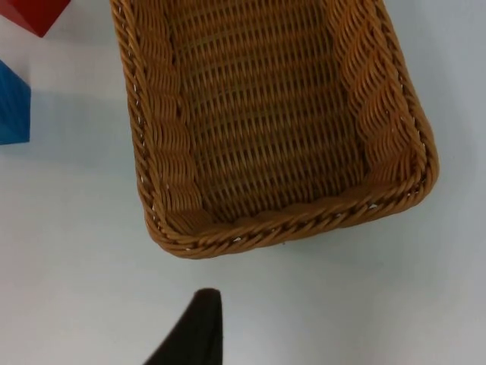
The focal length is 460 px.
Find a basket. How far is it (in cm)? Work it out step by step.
Position in the image: (288, 223)
Opposite edges: (132, 133), (415, 91)
Apparent span = √((415 - 132)² + (133 - 91)²) = 286 px
Physical span ≈ 19.0 cm
Depth = focal length × physical span / apparent span = 460 × 19.0 / 286 = 30.6 cm
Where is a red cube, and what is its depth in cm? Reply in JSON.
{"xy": [34, 11], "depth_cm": 38.1}
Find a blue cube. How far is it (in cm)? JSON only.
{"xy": [11, 106], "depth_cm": 36.0}
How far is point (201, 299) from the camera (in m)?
0.11
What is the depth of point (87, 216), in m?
0.36
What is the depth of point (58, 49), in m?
0.40
